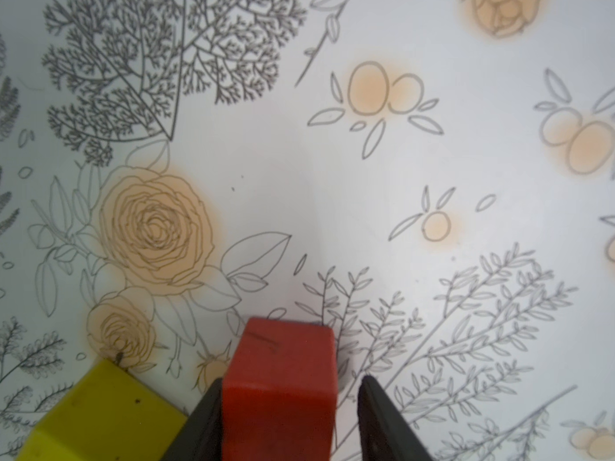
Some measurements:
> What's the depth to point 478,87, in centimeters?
Maybe 8.1 cm.
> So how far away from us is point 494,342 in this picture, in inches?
I'd estimate 4.0 in.
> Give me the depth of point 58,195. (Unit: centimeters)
Roughly 9.4 cm from the viewpoint.
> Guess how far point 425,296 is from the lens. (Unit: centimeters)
9.7 cm or so.
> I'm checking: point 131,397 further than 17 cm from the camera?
no
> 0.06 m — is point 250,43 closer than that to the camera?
no
